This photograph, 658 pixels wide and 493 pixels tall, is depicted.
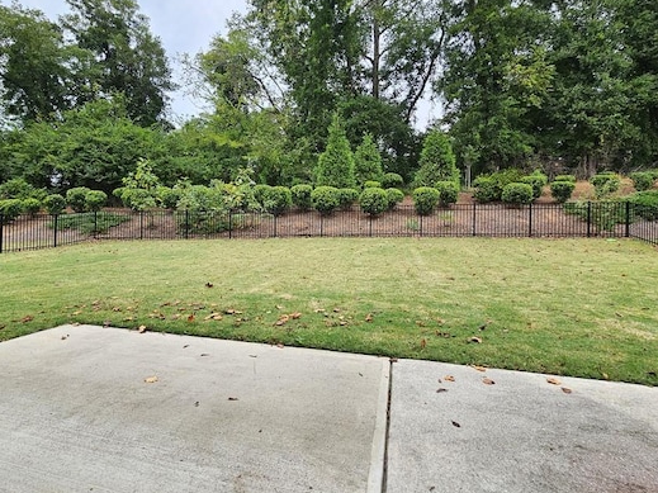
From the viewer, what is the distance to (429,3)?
17.8 m

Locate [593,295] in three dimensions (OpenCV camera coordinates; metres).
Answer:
(3.26, 0.59, 4.68)

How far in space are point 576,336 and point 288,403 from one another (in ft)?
8.92

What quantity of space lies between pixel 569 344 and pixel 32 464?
12.4ft

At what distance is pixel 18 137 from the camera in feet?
51.3

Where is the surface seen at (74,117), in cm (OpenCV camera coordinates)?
(-1222, -621, 1663)

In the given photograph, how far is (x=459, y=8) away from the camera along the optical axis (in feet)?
55.9

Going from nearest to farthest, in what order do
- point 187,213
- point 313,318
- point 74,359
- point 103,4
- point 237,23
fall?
point 74,359, point 313,318, point 187,213, point 237,23, point 103,4

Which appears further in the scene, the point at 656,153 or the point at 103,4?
the point at 103,4

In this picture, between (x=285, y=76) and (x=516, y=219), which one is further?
(x=285, y=76)

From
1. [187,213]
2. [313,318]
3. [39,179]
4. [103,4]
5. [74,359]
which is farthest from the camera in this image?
[103,4]

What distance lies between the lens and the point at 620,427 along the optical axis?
2.11m

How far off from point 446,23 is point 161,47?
20865mm

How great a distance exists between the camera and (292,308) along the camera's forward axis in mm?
4212

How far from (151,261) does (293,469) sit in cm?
643

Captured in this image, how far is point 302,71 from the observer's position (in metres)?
17.1

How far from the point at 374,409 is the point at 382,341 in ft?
3.58

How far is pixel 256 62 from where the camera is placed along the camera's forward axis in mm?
17817

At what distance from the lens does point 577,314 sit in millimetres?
3976

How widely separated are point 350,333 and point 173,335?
1.68 metres

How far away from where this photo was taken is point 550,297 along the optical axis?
4.63 metres

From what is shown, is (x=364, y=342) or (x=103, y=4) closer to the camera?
(x=364, y=342)

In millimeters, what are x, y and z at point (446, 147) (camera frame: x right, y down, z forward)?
(4608, -3924, 14335)
